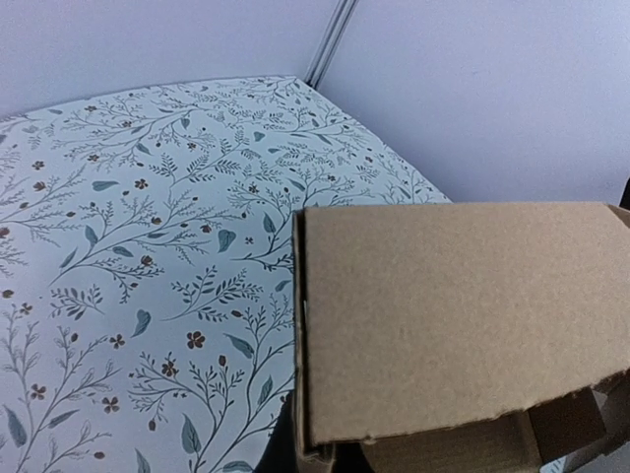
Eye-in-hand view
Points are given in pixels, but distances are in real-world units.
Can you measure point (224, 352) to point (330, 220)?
23 centimeters

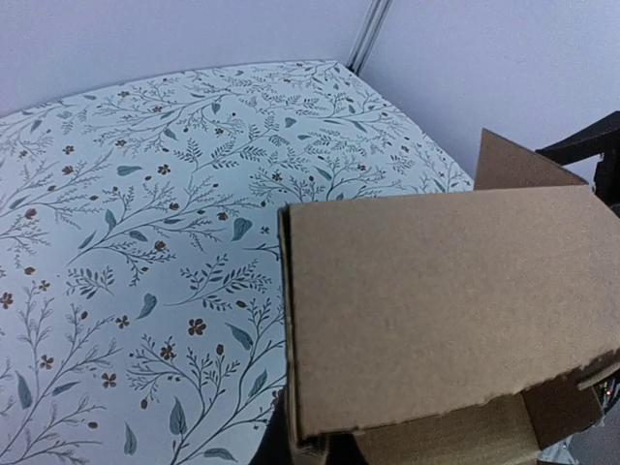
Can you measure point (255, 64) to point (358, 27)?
28 centimeters

